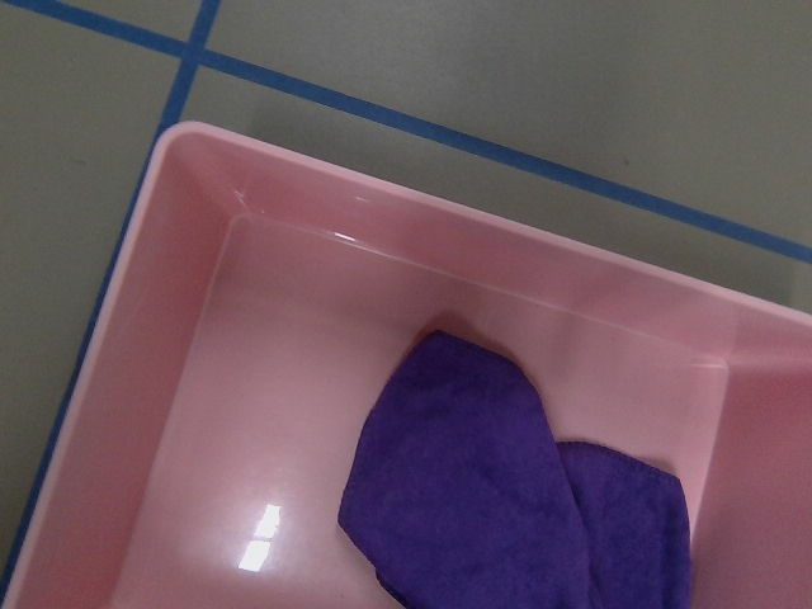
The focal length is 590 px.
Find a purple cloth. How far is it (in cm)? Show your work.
Pixel: (481, 482)
Edges: (352, 470), (659, 470)
Apparent span = 659 − 352 = 307 px
Actual span ≈ 17.3 cm
Distance = focal length × actual span ÷ apparent span = 590 × 17.3 ÷ 307 = 33.2 cm
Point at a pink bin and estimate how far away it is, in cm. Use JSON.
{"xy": [190, 178], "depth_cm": 25.4}
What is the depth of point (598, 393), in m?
0.338
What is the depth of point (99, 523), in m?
0.266
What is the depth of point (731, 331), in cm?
29.0
